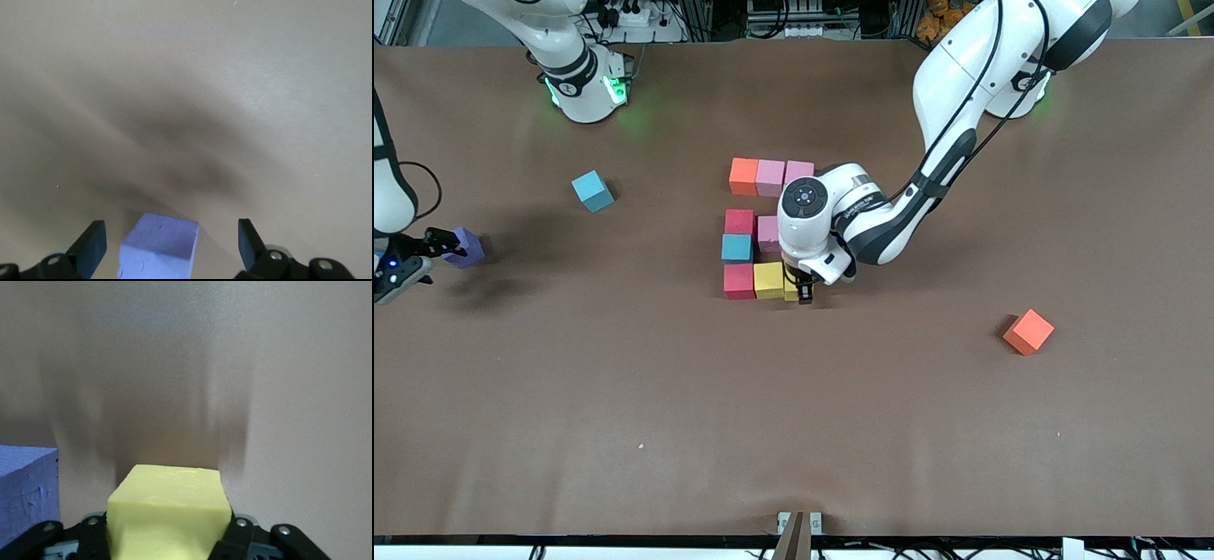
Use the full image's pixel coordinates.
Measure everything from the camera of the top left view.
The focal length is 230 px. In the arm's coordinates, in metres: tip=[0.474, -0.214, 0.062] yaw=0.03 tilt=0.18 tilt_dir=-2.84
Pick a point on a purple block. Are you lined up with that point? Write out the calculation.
Purple block: at (158, 247)
Where the gripper would land: (187, 188)
Offset right in the image ~ -0.016 m
Offset up in the image ~ -0.032 m
Image right, in the arm's axes = (cos(yaw), sin(yaw)) = (cos(0.03), sin(0.03)) = (1.000, 0.030)
Image up, in the arm's axes = (-sin(yaw), cos(yaw)) = (-0.030, 1.000)
Move = offset right * image right + offset up * image up = -0.016 * (1.000, 0.030) + (-0.032) * (-0.030, 1.000) = (-0.015, -0.032) m
Target = tip + move = (0.474, -0.214) + (-0.015, -0.032) = (0.459, -0.246) m
Distance to move = sqrt((-0.015)**2 + (-0.032)**2) = 0.035 m
Lined up (within 0.02 m)? 0.035 >= 0.02, so no
